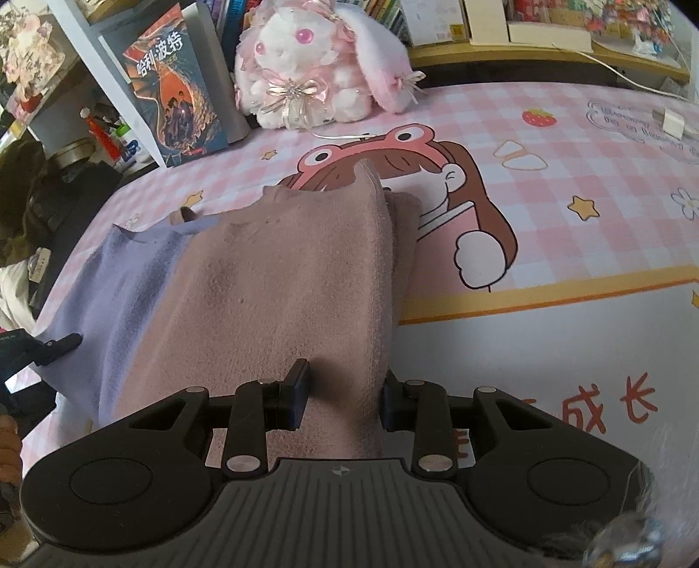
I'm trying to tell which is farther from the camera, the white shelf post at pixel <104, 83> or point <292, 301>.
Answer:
The white shelf post at pixel <104, 83>.
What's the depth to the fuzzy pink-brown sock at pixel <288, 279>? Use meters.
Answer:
0.176 m.
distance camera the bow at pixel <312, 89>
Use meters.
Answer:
0.308 m.
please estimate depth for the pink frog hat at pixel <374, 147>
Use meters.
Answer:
0.293 m.
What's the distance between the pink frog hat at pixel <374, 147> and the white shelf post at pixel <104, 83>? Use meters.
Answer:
0.468 m.
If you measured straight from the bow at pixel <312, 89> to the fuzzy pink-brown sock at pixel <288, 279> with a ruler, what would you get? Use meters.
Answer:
0.253 m.
